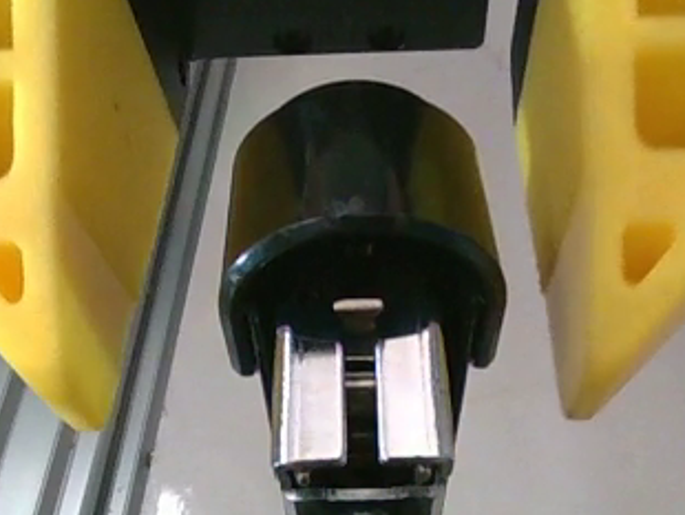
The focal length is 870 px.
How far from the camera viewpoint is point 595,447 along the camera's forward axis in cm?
33.2

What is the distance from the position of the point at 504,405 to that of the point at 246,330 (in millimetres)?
280

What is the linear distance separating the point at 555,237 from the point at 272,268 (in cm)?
3.4

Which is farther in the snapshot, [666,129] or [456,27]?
[456,27]

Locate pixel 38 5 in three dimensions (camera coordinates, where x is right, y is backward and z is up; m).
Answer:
(-0.029, -0.086, 0.024)

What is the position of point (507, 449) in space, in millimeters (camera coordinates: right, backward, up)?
(65, -335, -75)

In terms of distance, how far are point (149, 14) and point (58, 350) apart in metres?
0.057

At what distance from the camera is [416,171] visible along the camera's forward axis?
0.273ft

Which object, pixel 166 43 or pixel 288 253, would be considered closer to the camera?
pixel 288 253

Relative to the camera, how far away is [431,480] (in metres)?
0.073

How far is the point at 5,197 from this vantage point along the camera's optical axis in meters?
0.084

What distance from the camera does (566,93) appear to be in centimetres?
9.0

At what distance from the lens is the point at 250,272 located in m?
0.077

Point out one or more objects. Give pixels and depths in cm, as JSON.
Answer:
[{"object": "bright silver rail", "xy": [416, 394], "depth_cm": 7.3}]

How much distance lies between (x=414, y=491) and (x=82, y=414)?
1.47 inches

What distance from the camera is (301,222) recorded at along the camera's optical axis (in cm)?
7.6

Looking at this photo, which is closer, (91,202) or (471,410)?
(91,202)

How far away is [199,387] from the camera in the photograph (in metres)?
0.368
